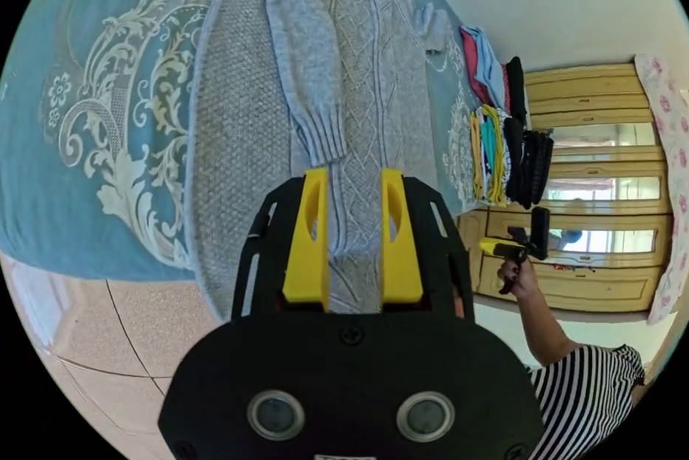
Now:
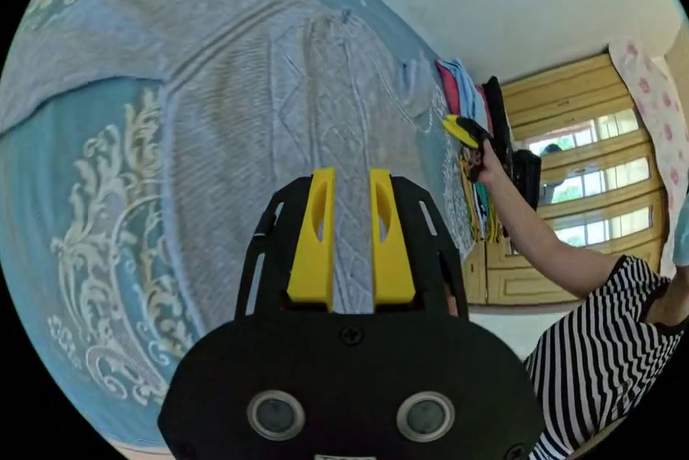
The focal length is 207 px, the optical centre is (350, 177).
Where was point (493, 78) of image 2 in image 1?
[515, 58]
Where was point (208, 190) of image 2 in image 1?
[240, 13]
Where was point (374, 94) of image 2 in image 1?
[389, 12]
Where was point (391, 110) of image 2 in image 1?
[404, 31]
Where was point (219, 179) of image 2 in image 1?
[251, 9]
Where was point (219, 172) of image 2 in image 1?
[253, 5]
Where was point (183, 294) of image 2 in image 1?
[189, 70]
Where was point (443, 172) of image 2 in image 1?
[451, 113]
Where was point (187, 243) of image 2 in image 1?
[211, 38]
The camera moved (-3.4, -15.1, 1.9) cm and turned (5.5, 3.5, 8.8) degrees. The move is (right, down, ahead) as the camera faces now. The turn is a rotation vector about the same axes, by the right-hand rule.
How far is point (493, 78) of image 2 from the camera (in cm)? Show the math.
Match in image 1: (515, 58)
Lens distortion: too large to triangulate
Depth by eye ≈ 87.8 cm
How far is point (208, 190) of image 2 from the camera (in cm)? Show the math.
Match in image 1: (240, 13)
Lens distortion: too large to triangulate
Depth by eye ≈ 15.1 cm
